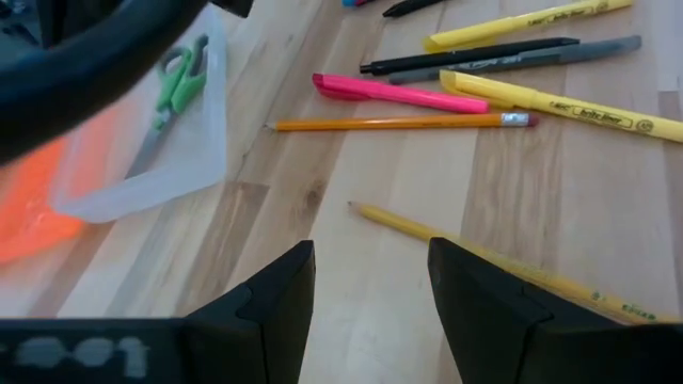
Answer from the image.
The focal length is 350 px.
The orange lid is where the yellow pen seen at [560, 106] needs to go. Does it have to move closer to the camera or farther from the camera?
farther
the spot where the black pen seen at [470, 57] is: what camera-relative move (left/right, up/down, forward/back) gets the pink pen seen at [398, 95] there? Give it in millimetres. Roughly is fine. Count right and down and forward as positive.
(+49, -26, -4)
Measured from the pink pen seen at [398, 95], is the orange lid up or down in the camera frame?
down
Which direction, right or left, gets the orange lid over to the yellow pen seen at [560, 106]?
right
